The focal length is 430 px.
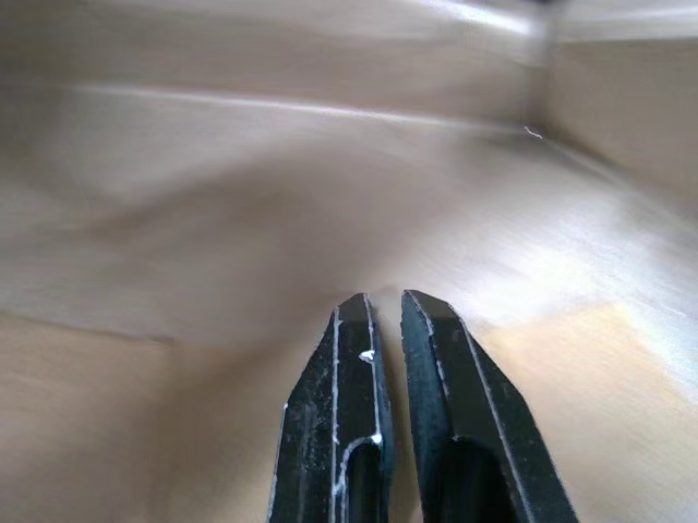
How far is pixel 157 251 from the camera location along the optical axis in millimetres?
107

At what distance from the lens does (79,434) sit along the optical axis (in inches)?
3.08

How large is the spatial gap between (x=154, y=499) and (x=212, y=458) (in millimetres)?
11

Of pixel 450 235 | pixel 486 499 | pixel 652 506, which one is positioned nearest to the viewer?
pixel 486 499

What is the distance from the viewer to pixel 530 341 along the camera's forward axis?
4.16 inches

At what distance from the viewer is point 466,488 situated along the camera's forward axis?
0.205ft

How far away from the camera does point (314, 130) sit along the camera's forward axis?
0.147 m

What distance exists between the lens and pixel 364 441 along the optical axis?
59mm

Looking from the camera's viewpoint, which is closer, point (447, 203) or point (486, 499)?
point (486, 499)

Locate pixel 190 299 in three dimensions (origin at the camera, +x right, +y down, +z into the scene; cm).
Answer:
(-3.6, 0.9, 10.0)

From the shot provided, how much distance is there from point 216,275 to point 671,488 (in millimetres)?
107

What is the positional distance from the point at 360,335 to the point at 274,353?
1.02 inches

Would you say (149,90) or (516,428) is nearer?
(516,428)

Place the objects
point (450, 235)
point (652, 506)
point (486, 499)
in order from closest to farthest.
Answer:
point (486, 499) < point (652, 506) < point (450, 235)

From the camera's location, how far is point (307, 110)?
0.152 meters

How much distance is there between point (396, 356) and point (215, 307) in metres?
0.043

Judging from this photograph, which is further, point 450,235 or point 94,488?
point 450,235

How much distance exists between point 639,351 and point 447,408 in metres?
0.072

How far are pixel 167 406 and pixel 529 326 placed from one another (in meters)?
0.086

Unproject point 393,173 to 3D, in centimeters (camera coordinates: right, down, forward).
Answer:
(1.6, -2.9, 14.3)

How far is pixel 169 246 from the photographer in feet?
0.356

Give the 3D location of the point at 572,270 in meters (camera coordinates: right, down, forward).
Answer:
(0.066, 0.003, 0.124)

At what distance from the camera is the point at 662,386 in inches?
3.95
